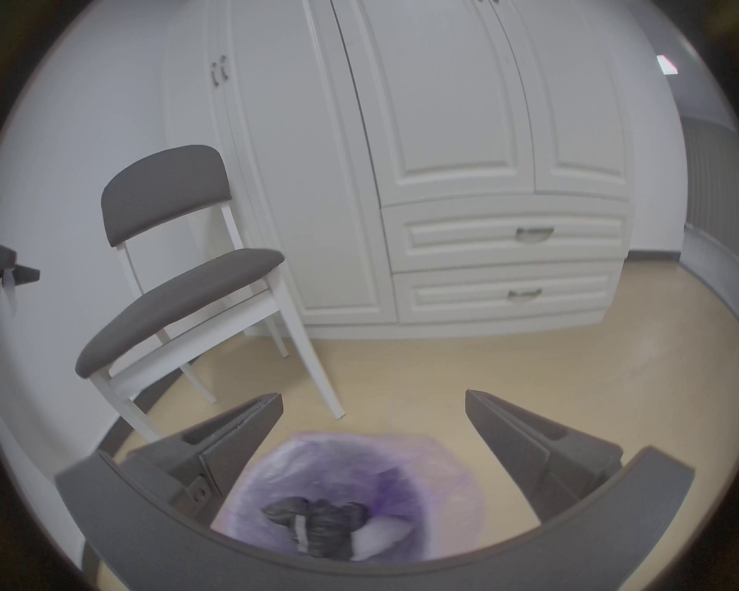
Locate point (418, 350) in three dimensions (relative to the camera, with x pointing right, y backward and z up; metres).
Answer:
(0.164, -0.648, -0.182)

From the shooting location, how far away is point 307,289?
67.3cm

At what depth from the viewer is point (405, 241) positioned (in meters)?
0.52

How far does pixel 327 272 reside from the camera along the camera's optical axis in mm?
620

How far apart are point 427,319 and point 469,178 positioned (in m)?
0.43

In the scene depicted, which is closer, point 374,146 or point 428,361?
point 374,146

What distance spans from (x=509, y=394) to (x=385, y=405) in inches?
12.96

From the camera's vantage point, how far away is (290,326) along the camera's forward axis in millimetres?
334

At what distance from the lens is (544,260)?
0.44m

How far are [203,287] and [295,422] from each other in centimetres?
44.8

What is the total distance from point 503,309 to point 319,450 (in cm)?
61.2

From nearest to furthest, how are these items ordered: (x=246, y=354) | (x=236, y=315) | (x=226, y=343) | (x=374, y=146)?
(x=236, y=315) < (x=374, y=146) < (x=246, y=354) < (x=226, y=343)

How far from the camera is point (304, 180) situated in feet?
1.59

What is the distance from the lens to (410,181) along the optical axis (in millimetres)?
438

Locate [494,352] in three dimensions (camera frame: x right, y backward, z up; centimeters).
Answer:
(39.5, -55.5, -17.7)

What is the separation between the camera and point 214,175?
42.3 cm

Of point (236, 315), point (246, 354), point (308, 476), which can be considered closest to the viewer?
point (308, 476)

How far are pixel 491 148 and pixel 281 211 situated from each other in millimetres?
589

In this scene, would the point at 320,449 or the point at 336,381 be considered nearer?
the point at 320,449

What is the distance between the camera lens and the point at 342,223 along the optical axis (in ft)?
1.74

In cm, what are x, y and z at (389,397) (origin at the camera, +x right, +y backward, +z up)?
(5.4, -51.0, -27.8)

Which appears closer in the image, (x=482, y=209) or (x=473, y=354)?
(x=482, y=209)

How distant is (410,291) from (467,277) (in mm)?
171
